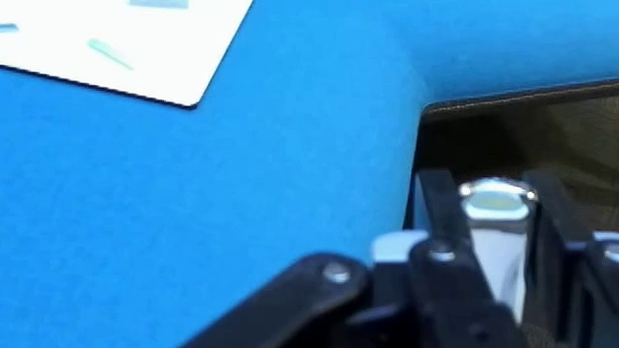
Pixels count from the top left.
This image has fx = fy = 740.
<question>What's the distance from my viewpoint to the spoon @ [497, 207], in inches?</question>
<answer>6 inches</answer>
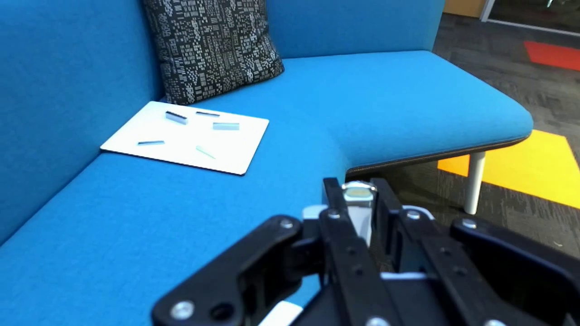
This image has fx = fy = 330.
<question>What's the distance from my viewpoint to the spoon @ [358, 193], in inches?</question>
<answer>6 inches</answer>
